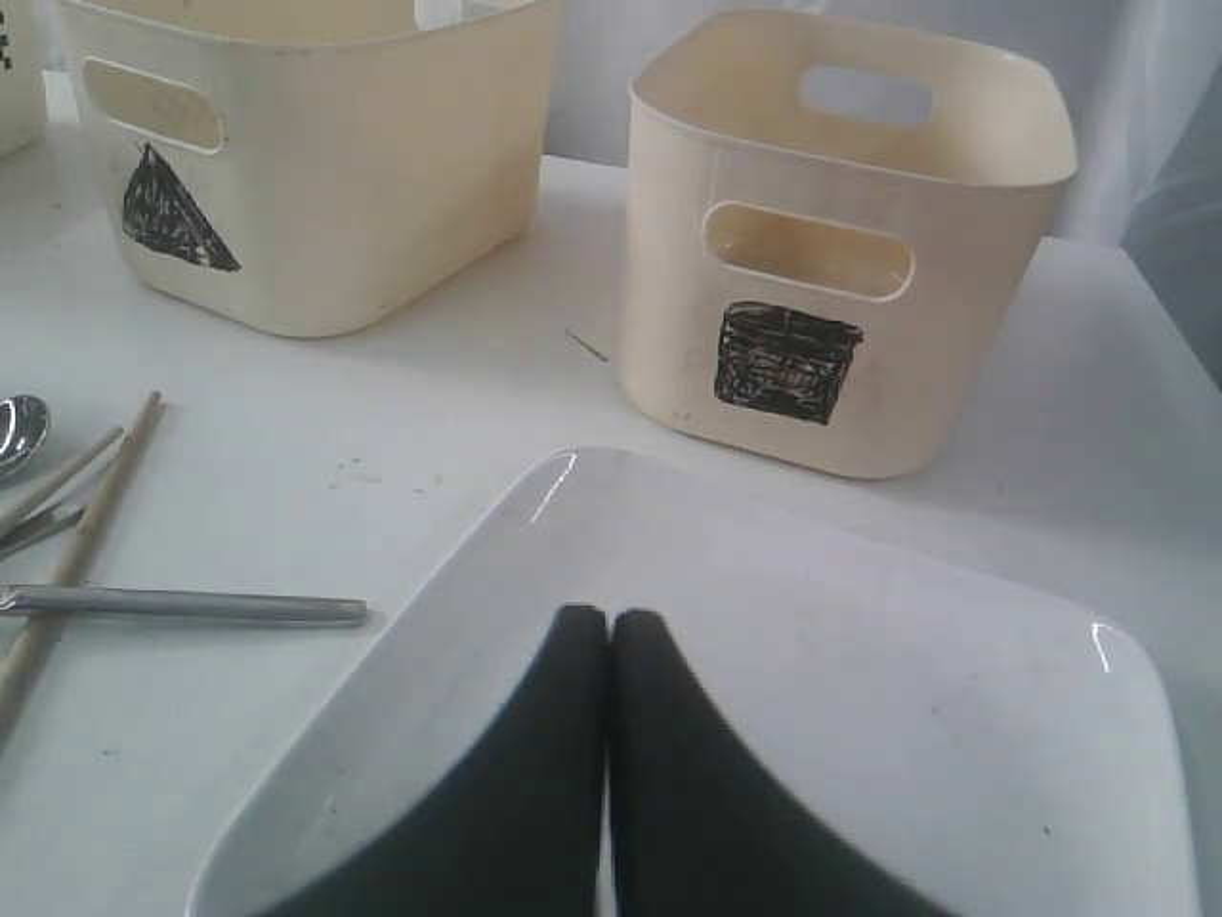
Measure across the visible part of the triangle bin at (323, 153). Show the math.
True size ~ 23.7 cm
Edges: (98, 169), (537, 169)
Size in the image = 537 - 98 = 439 px
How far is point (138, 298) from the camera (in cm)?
50.4
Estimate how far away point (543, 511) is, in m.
0.386
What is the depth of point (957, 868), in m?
0.275
